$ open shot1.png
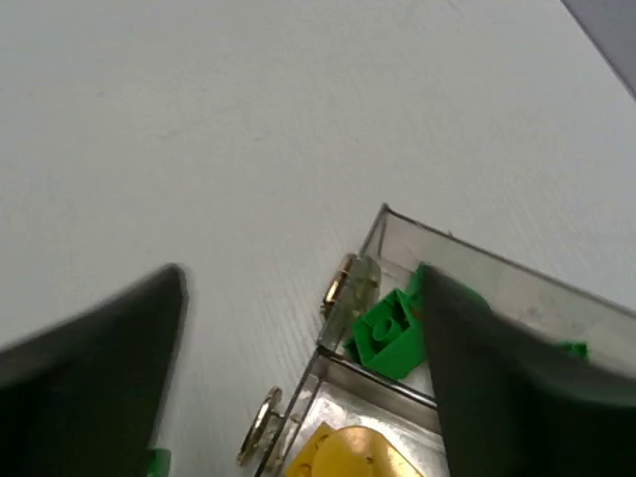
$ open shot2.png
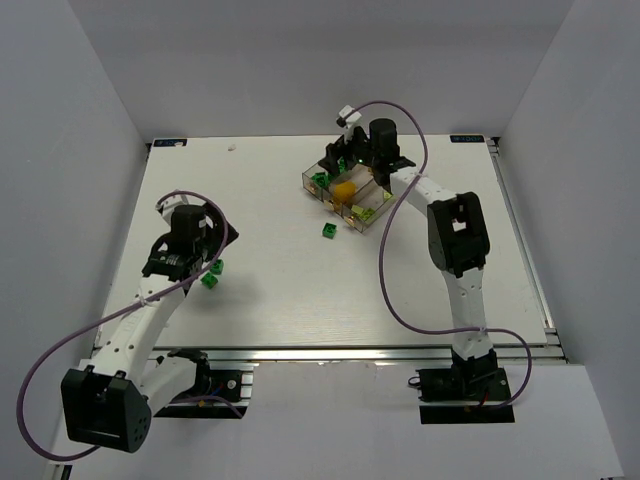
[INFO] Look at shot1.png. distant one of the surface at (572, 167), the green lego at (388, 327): surface at (572, 167)
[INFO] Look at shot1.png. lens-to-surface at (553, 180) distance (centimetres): 35.3
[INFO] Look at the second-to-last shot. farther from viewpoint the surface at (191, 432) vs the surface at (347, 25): surface at (347, 25)
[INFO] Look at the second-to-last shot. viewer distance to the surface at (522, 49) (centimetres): 39.8
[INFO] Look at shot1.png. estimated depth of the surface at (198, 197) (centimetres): 35.3
